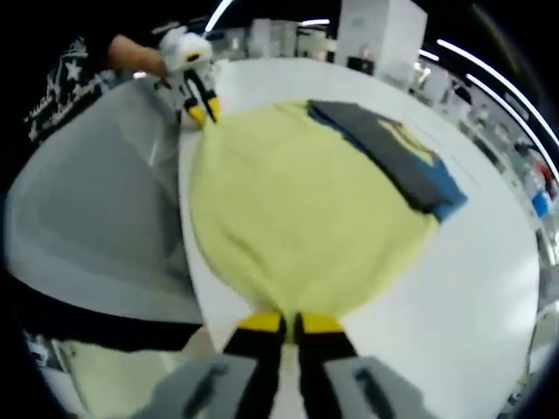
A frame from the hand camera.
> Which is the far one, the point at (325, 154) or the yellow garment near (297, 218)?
the point at (325, 154)
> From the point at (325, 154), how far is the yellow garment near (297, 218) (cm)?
10.7 centimetres
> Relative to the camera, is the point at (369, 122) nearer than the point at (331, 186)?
no
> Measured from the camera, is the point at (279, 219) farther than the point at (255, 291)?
yes
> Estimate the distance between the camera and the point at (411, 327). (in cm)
10.8 centimetres
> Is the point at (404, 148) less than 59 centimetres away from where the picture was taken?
yes
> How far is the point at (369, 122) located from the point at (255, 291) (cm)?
35.5 centimetres
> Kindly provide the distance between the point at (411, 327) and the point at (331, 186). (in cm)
15.7 centimetres
